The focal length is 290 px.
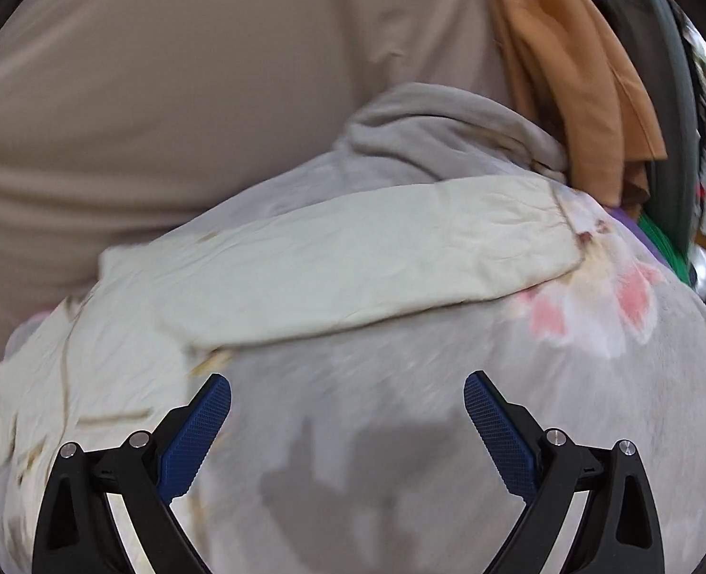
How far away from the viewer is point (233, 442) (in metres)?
0.186

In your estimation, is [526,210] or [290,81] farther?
[290,81]

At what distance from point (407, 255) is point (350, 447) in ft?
0.516

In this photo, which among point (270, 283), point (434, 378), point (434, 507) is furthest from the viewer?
point (270, 283)

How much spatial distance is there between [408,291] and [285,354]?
0.112 m

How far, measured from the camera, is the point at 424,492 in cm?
13.5

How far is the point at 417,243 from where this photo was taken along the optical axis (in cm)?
25.1

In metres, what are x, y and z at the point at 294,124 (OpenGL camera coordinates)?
(-0.091, 0.256, -0.408)

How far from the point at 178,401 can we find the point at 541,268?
33.0 centimetres

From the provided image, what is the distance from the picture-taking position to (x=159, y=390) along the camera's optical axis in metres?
0.218

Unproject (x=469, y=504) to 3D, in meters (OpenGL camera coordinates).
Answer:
(0.066, -0.120, -0.121)

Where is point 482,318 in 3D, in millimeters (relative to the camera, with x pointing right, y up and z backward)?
(99, -23, -209)

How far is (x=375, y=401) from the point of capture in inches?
7.35

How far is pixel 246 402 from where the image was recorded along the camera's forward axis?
0.689 feet

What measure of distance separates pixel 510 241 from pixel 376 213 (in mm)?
133

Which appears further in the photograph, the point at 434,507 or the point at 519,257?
the point at 519,257

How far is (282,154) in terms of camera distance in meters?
0.434

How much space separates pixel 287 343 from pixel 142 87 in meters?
0.410

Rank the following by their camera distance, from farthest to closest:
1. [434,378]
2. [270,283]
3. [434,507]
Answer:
1. [270,283]
2. [434,378]
3. [434,507]

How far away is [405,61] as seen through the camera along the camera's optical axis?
0.370m

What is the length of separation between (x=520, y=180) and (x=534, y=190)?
0.064ft

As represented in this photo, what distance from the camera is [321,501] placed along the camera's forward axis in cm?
14.3
